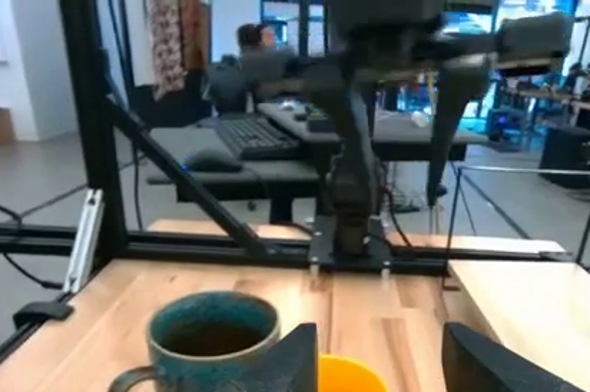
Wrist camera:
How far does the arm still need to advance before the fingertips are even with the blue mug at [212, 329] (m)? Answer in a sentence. Looking down the gripper's axis, the fingertips are behind the blue mug at [212, 329] by 0.260 m.
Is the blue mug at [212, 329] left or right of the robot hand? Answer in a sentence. From the hand's current position, the blue mug at [212, 329] is to the left.
